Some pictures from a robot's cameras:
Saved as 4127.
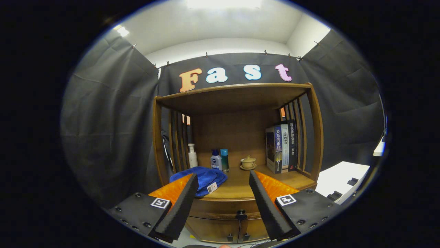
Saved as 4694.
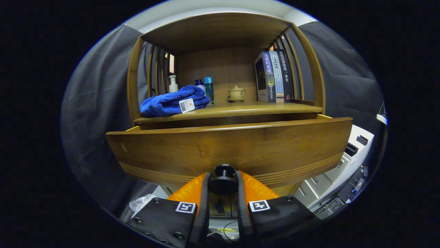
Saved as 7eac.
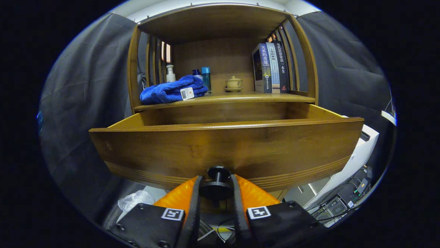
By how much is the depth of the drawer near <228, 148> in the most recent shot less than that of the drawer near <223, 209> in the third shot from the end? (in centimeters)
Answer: 14.1
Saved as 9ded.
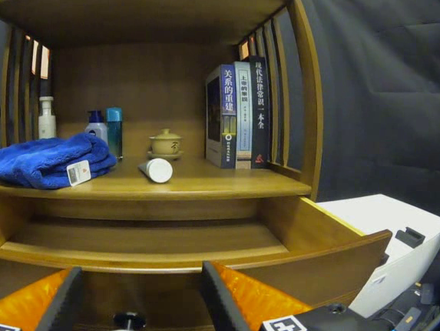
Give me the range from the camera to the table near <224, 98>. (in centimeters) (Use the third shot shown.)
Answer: 30.0
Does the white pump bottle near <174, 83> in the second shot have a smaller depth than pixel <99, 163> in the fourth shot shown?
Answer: No.
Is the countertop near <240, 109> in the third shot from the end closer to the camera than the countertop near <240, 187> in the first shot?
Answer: Yes.
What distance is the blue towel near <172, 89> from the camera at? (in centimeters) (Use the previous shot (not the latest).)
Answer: 30.0
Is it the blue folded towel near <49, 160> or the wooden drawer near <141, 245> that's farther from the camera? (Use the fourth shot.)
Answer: wooden drawer
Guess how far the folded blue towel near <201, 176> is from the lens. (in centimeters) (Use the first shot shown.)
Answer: 37.9
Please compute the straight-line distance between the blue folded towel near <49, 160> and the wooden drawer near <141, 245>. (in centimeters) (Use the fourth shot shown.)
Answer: 22.5
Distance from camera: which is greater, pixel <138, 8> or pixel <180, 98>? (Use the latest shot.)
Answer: pixel <180, 98>
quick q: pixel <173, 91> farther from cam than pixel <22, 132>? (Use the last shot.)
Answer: Yes.
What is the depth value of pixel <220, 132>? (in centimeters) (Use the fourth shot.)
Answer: 55.6
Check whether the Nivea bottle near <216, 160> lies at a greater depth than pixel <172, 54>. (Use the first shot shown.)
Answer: No.
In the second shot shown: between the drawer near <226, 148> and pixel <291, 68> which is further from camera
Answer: pixel <291, 68>
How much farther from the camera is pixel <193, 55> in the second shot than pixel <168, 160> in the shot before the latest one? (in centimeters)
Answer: 36.9
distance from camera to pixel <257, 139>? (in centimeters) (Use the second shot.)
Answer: 14.3
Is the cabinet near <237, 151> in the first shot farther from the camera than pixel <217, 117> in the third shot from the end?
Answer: Yes.
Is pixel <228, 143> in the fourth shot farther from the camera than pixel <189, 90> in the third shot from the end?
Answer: Yes.
